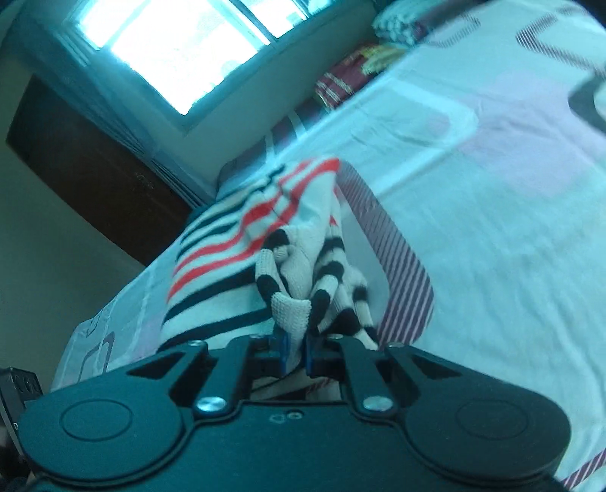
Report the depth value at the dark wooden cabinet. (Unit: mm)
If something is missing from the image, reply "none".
1714
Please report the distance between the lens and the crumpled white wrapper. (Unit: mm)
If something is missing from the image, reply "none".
none
